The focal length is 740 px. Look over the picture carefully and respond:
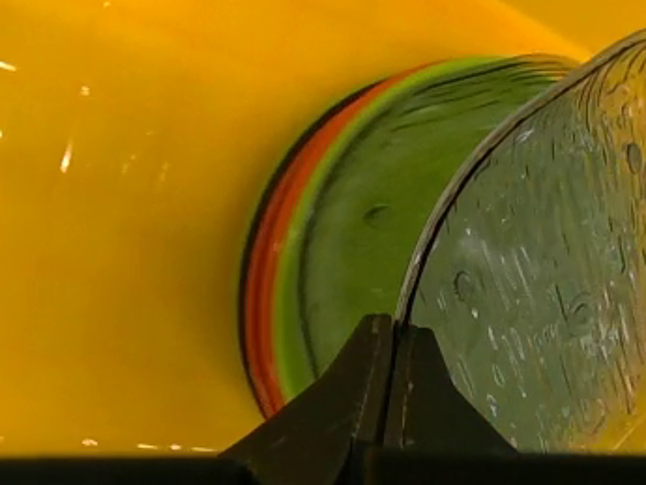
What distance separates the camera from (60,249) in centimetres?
22.3

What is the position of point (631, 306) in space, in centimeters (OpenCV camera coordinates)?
(8.6, 1.8, 19.5)

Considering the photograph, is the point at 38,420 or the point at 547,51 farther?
the point at 547,51

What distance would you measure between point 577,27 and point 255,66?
132 millimetres

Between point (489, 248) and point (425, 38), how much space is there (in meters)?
0.124

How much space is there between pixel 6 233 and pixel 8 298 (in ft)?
0.060

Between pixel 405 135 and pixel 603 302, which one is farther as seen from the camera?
pixel 405 135

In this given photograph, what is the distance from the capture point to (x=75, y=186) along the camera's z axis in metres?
0.222

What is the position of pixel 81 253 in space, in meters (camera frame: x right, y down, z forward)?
(-0.069, 0.003, 0.225)

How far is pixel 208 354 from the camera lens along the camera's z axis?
0.248 meters

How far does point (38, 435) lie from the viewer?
0.227 m

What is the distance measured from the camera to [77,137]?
0.220 metres

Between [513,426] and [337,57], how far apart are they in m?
0.139

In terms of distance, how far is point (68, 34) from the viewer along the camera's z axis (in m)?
0.215

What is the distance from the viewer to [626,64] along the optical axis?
0.179 m

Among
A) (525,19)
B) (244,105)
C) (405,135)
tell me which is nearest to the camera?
(405,135)

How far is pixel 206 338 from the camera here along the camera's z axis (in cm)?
24.7

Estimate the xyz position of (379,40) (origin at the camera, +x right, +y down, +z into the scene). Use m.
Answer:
(0.020, -0.071, 0.260)

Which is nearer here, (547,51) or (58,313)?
(58,313)

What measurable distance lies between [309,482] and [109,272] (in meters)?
0.171

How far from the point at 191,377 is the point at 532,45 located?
0.601 ft

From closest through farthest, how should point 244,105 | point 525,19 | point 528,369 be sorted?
point 528,369
point 244,105
point 525,19

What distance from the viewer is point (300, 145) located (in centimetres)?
24.4
